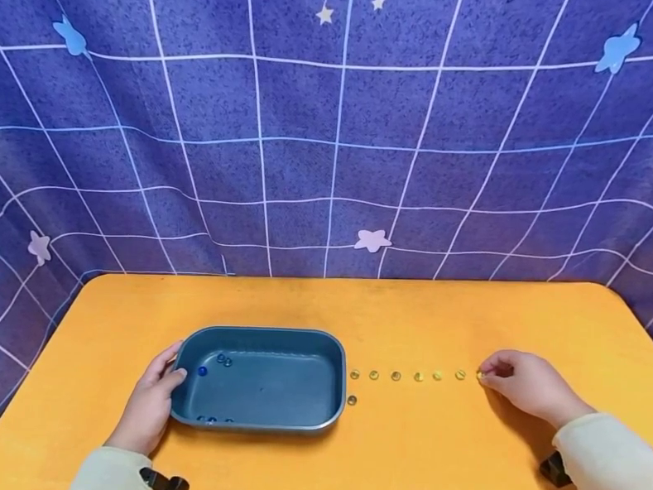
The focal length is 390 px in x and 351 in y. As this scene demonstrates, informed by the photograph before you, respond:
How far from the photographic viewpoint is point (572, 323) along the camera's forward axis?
0.67 m

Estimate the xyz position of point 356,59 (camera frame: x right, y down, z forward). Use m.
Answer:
(0.031, -0.222, 0.445)

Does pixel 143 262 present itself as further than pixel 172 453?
Yes

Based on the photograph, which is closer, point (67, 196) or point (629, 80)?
point (629, 80)

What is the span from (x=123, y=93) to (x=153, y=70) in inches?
2.47

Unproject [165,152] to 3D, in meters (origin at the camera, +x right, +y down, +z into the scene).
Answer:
(-0.223, -0.142, 0.538)

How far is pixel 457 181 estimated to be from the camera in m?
0.57

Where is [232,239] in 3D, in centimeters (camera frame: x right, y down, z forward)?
(-16.1, -1.0, 66.8)

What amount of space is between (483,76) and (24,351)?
0.77m

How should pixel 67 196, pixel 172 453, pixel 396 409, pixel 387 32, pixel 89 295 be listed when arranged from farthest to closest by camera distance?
pixel 89 295, pixel 67 196, pixel 396 409, pixel 172 453, pixel 387 32

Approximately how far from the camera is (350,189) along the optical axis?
23.70 inches

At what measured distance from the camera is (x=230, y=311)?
0.69m

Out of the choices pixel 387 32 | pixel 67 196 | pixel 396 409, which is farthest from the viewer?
pixel 67 196

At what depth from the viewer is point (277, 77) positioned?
47.6cm

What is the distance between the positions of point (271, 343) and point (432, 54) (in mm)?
476

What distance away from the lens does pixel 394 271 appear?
760 millimetres

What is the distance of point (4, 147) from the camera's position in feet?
1.79

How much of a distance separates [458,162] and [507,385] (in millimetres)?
337

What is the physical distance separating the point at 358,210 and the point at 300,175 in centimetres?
11.6

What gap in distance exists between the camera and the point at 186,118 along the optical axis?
49.5cm

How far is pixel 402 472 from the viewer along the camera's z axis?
492 millimetres

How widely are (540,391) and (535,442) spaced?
0.10m

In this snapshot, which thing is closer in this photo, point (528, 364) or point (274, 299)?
point (528, 364)
